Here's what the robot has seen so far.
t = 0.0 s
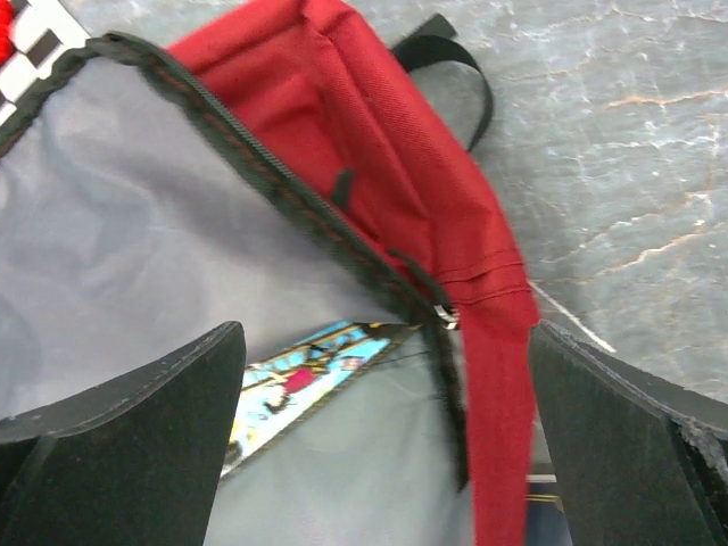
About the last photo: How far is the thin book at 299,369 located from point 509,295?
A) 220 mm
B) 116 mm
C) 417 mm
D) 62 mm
B

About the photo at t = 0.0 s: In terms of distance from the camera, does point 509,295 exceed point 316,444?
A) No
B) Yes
A

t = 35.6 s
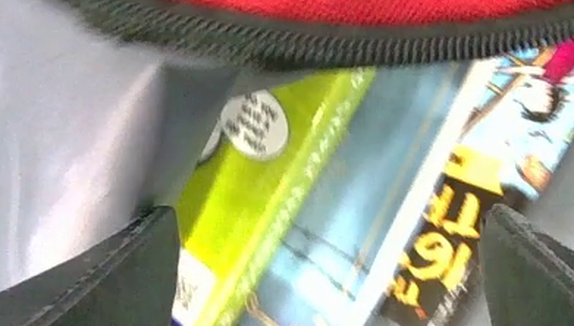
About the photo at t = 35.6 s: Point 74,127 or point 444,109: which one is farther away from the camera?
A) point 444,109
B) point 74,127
A

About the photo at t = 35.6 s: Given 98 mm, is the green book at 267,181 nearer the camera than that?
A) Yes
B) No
B

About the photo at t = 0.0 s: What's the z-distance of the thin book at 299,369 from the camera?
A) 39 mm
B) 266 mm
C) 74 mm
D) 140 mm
B

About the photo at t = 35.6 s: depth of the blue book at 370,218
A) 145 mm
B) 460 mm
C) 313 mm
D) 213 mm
D

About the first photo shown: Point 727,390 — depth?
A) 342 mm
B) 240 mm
B

